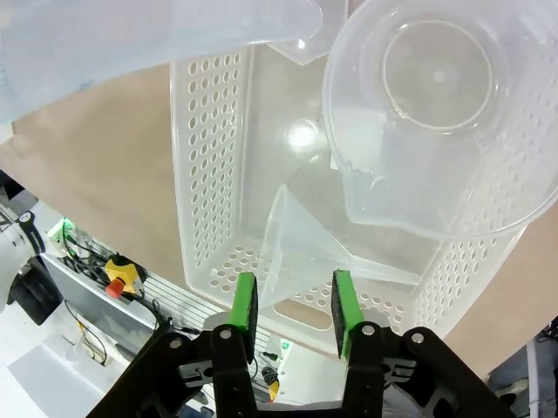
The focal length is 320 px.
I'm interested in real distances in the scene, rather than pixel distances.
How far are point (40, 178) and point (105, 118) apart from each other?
28.3 cm

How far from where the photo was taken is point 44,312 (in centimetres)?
199.1

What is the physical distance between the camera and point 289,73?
0.215 m

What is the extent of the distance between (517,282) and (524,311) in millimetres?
44

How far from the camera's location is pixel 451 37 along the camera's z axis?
0.159 metres

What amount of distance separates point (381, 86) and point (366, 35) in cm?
3.7

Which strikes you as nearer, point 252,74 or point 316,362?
point 252,74

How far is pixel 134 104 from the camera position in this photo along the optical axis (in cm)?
28.6

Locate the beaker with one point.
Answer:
[436,87]

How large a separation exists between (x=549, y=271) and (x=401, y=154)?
17.9cm

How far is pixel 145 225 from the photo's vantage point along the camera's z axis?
386 mm

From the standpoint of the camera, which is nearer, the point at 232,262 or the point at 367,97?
the point at 367,97

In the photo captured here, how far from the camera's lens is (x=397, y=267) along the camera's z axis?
0.890 ft

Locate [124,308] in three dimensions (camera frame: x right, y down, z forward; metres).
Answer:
(-0.446, 0.268, 0.801)

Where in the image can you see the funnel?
(301, 245)

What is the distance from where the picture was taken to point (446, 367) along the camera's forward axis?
8.2 cm

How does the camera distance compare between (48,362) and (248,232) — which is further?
(48,362)

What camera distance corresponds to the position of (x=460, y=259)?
20.1 centimetres

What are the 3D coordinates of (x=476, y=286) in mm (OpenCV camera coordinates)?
(118, 44, 164)
